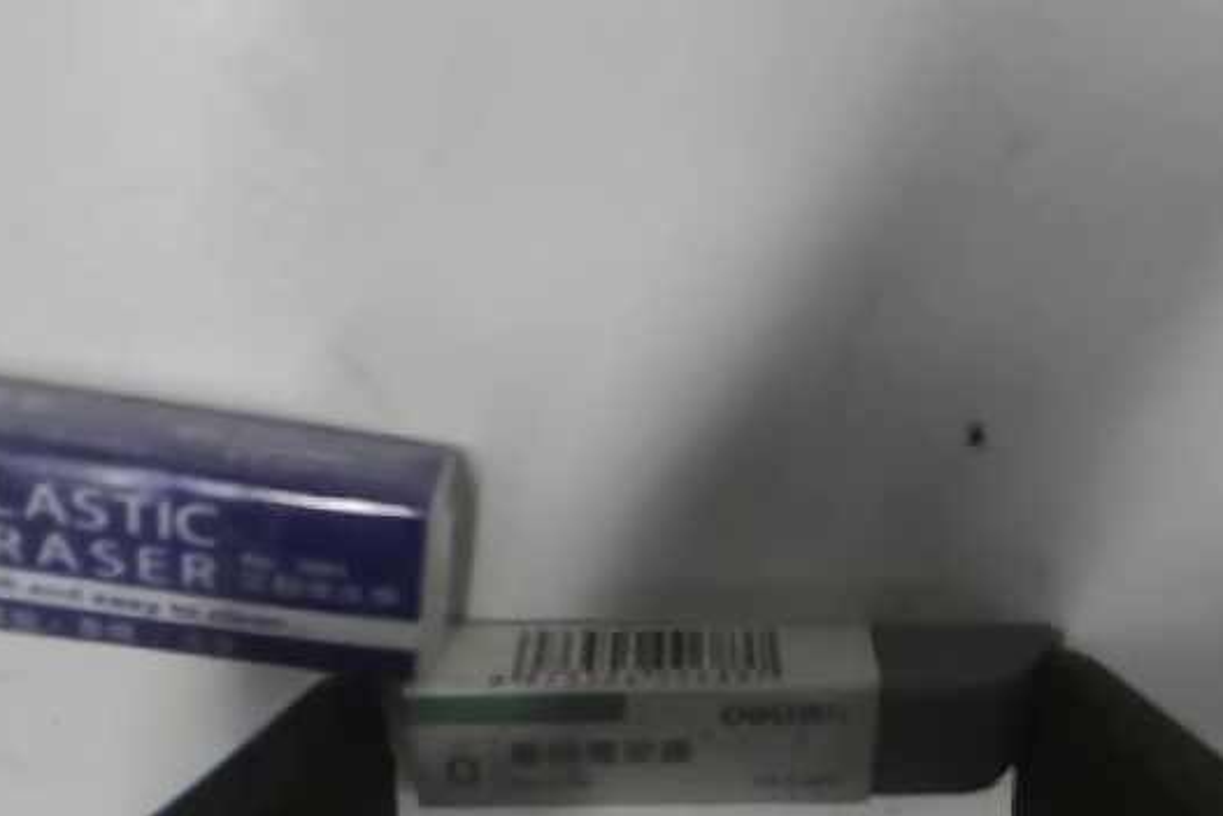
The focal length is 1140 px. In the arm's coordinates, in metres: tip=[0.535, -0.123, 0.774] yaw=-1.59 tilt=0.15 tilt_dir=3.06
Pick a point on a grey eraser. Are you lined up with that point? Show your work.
Grey eraser: at (717, 710)
Going straight down, the gripper lands at: (709, 754)
Gap right in the image ≈ 0.001 m
Gap up in the image ≈ 0.010 m
Image right, in the arm's axes = (cos(yaw), sin(yaw)) = (cos(-1.59), sin(-1.59)) = (-0.019, -1.000)
Image up, in the arm's axes = (-sin(yaw), cos(yaw)) = (1.000, -0.019)
Move = gap right × image right + gap up × image up = 0.001 × (-0.019, -1.000) + 0.010 × (1.000, -0.019) = (0.010, -0.001) m
Target = tip + move = (0.535, -0.123) + (0.010, -0.001) = (0.545, -0.124) m
Length of the move = √(0.010² + (-0.001)²) = 0.010 m
Lined up (within 0.02 m)? 0.010 < 0.02, so yes
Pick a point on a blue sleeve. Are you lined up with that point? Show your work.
Blue sleeve: at (208, 547)
Going straight down, the gripper lands at: (709, 754)
Gap right in the image ≈ -0.044 m
Gap up in the image ≈ 0.030 m
Image right, in the arm's axes = (cos(yaw), sin(yaw)) = (cos(-1.59), sin(-1.59)) = (-0.019, -1.000)
Image up, in the arm's axes = (-sin(yaw), cos(yaw)) = (1.000, -0.019)
Move = gap right × image right + gap up × image up = -0.044 × (-0.019, -1.000) + 0.030 × (1.000, -0.019) = (0.031, 0.043) m
Target = tip + move = (0.535, -0.123) + (0.031, 0.043) = (0.566, -0.080) m
Length of the move = √(0.031² + 0.043²) = 0.053 m
Lined up (within 0.02 m)? 0.053 ≥ 0.02, so no
